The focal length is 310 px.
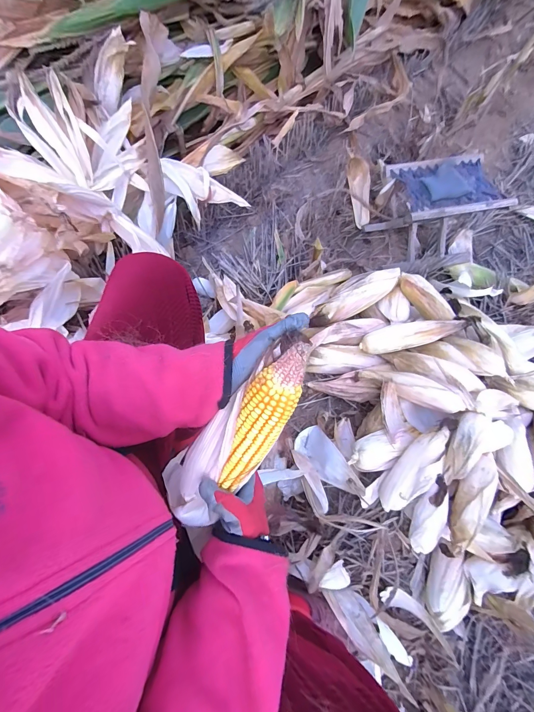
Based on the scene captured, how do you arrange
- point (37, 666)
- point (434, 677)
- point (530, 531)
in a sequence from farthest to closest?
point (530, 531), point (434, 677), point (37, 666)

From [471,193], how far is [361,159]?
31.7 cm

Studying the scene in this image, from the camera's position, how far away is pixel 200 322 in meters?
0.491

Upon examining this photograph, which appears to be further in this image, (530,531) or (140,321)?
(530,531)

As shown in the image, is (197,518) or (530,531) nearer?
(197,518)

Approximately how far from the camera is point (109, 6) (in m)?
0.724

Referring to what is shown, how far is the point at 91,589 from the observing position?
0.602 ft

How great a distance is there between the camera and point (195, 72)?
3.149 ft

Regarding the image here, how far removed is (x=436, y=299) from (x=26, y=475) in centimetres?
84.8

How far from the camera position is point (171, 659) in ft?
0.887

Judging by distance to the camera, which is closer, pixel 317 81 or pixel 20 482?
pixel 20 482

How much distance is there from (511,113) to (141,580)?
83.87 inches

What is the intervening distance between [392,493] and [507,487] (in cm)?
26.2

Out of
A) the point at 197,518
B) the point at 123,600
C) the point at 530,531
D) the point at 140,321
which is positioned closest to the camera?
the point at 123,600

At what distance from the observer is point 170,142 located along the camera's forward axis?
42.60 inches

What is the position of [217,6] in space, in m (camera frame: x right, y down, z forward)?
(-0.158, -1.111, 0.980)

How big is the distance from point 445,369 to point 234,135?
3.233 feet

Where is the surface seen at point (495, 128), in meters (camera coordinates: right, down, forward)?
(0.985, -0.981, 1.330)

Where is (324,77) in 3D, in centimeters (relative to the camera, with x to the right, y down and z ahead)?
(20.4, -99.4, 110.1)

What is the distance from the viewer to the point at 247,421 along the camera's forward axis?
304 millimetres

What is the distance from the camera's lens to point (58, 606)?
0.557 ft

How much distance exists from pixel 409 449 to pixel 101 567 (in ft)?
2.031

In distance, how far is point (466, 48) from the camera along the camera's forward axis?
5.012 feet
